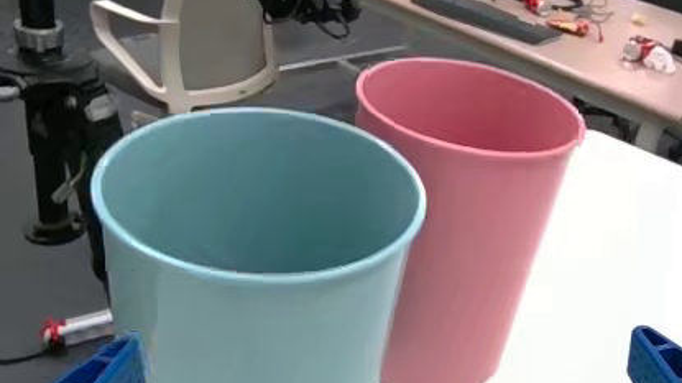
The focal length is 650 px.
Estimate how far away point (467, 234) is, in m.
0.420
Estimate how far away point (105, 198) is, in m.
0.304
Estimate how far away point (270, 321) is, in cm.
27.1
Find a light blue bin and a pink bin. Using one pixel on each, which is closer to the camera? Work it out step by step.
Light blue bin: at (262, 291), depth ≈ 26.1 cm
Pink bin: at (492, 163), depth ≈ 39.1 cm
Compare the depths: 26.1 < 39.1
Answer: light blue bin
